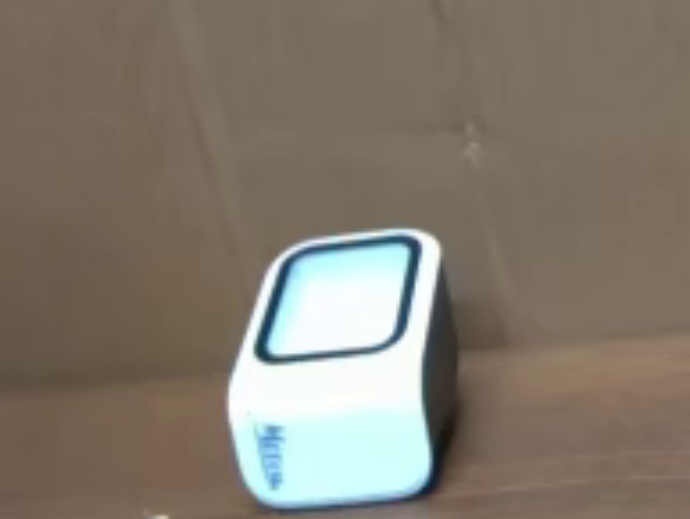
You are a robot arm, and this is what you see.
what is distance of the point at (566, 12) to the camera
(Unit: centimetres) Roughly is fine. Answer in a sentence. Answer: The point at (566, 12) has a depth from the camera of 58 centimetres.
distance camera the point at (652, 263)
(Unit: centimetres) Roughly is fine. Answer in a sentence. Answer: The distance between the lens and the point at (652, 263) is 61 centimetres.
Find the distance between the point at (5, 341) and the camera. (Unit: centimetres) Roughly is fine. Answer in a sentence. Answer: Looking through the camera, the point at (5, 341) is about 77 centimetres away.
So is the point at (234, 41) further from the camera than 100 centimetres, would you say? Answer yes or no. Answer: No
